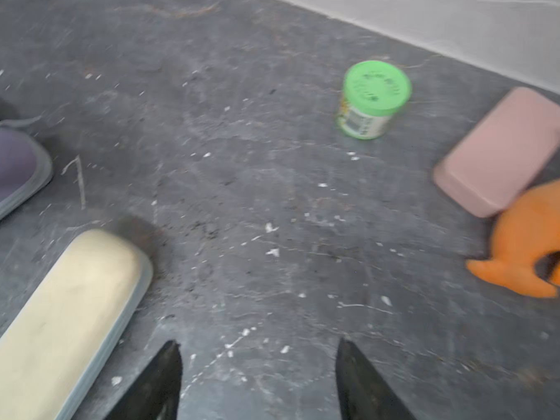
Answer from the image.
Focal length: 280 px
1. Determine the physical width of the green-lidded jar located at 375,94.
The green-lidded jar located at 375,94: about 6.2 cm.
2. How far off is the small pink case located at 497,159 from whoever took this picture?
It's about 28.6 cm away.
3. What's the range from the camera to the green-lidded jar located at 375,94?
About 29.6 cm from the camera.
